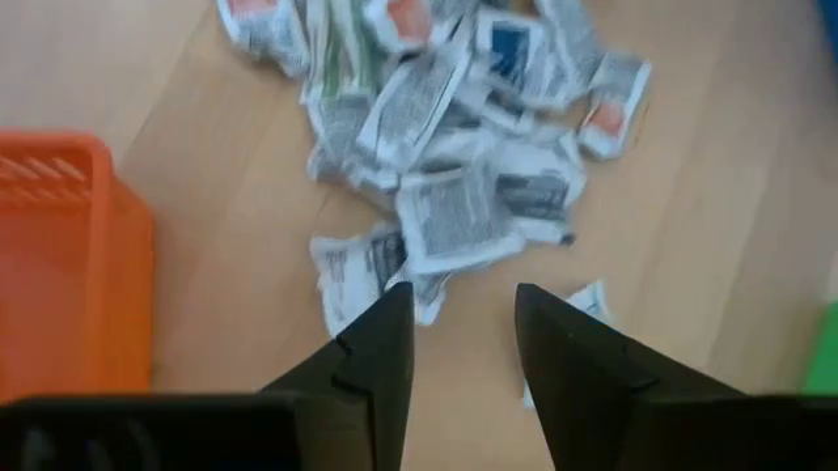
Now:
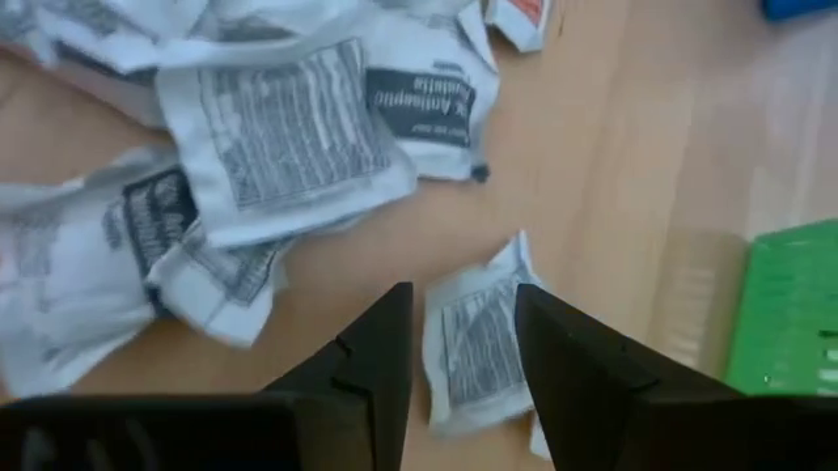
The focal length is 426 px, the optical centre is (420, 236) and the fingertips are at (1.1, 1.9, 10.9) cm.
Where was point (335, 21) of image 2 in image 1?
[482, 153]
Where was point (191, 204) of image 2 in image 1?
[404, 251]
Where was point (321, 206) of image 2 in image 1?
[468, 255]
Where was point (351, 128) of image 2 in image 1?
[488, 212]
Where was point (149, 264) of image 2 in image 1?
[384, 281]
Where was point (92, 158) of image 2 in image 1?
[360, 226]
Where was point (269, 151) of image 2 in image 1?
[444, 224]
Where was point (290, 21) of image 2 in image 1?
[458, 157]
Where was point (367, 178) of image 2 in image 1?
[495, 240]
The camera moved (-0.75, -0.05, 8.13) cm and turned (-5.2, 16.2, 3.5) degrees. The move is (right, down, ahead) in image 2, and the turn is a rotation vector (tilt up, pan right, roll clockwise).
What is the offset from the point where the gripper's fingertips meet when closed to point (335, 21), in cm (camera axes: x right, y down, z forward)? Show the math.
Match in image 1: (482, 153)
Lens distortion: small
Corrected for the turn = (482, 153) rotated by (5.2, -16.2, -3.5) degrees = (354, 112)
Disparity in y = 112 - 21 = 91 px
Pixels from centre = 112 - 236 = -124 px
Depth = (focal length * move down - pixels from centre * move ahead) / disparity = (426 * (-0.05) - (-124) * 8.13) / 91 = (-21.3 - (-1008.12)) / 91 = 986.82 / 91 = 10.8 cm
Right of the camera = (x - centre x) * depth / focal length = (335 - 420) * 10.8 / 426 = -2.2 cm
Down from the camera = (y - centre y) * depth / focal length = (21 - 236) * 10.8 / 426 = -5.5 cm
From the fingertips = (right, down, depth) - fingertips = (-2.2, -5.5, 10.8) - (1.1, 1.9, 10.9) = (-3.3, -7.4, -0.1) cm
If I closed now, would that point be between the fingertips? no
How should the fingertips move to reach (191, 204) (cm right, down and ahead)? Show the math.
Match in image 1: (404, 251)
Lens distortion: small
Corrected for the turn = (404, 251) rotated by (5.2, -16.2, -3.5) degrees = (278, 217)
Disparity in x = 278 - 191 = 87 px
Pixels from centre = 278 - 420 = -142 px
Depth = (focal length * move right - pixels from centre * move ahead) / disparity = (426 * (-0.75) - (-142) * 8.13) / 87 = (-319.5 - (-1154.46)) / 87 = 834.96 / 87 = 9.6 cm
Right of the camera = (x - centre x) * depth / focal length = (191 - 420) * 9.6 / 426 = -5.2 cm
Down from the camera = (y - centre y) * depth / focal length = (204 - 236) * 9.6 / 426 = -0.7 cm
From the fingertips = (right, down, depth) - fingertips = (-5.2, -0.7, 9.6) - (1.1, 1.9, 10.9) = (-6.3, -2.6, -1.3) cm
If I closed now, would that point be between the fingertips? no
